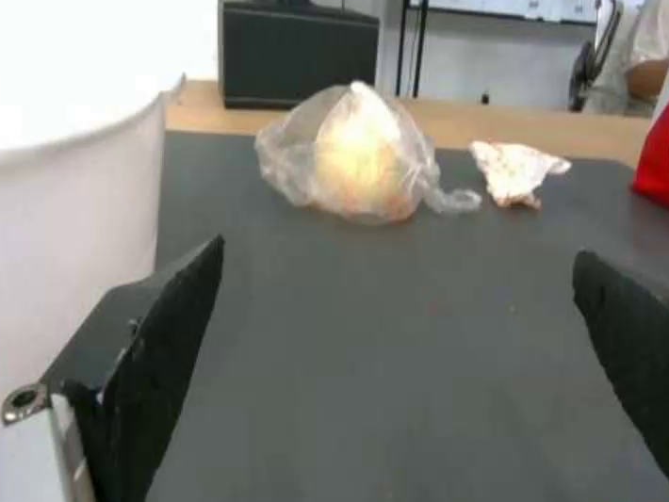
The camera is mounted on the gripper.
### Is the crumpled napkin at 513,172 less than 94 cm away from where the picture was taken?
yes

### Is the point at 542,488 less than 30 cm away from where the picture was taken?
yes

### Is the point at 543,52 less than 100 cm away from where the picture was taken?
no

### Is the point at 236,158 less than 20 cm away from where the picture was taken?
no

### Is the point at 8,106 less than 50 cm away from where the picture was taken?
yes

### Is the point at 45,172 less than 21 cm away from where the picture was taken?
yes

